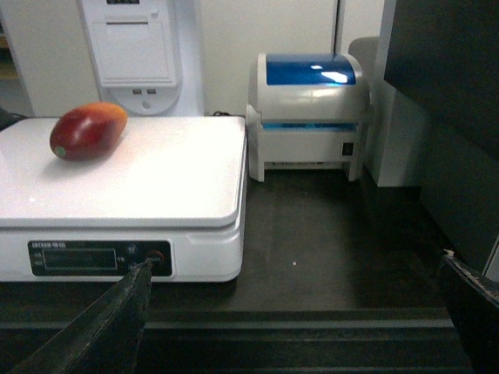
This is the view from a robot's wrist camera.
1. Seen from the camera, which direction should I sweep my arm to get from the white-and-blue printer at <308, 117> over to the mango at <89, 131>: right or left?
left
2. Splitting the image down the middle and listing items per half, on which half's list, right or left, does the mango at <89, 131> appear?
left
